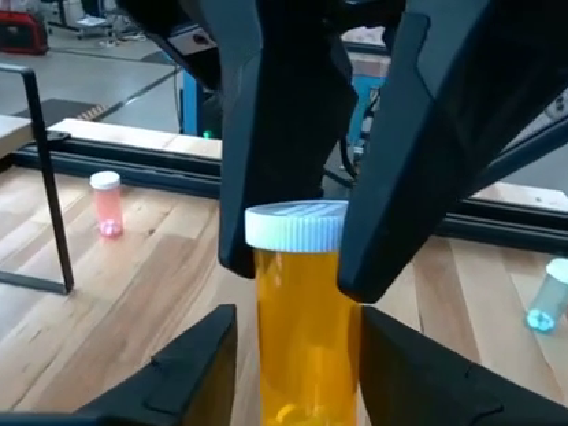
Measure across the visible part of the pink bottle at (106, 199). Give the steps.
Physical size: about 6.6 cm
Edge pixels: (104, 171), (109, 237)
Size in the image = sqrt((109 - 104)^2 + (237 - 171)^2) = 66 px
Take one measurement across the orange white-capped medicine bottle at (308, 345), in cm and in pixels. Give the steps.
Physical size: about 2.1 cm
Edge pixels: (259, 349), (358, 342)
Size in the image = sqrt((358 - 259)^2 + (349 - 342)^2) = 99 px
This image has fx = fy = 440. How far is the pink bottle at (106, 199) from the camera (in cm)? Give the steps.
Depth = focal length * physical size / size in the image = 440 * 6.6 / 66 = 44.0 cm
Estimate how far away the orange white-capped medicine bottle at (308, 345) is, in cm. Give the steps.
Depth = focal length * physical size / size in the image = 440 * 2.1 / 99 = 9.3 cm
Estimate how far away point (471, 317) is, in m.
0.383
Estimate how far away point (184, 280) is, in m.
0.402
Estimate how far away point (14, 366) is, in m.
0.309
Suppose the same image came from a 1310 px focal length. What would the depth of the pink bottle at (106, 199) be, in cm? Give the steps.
Depth = focal length * physical size / size in the image = 1310 * 6.6 / 66 = 131.0 cm
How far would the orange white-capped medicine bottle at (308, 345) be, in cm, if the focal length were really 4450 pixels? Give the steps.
Depth = focal length * physical size / size in the image = 4450 * 2.1 / 99 = 94.4 cm
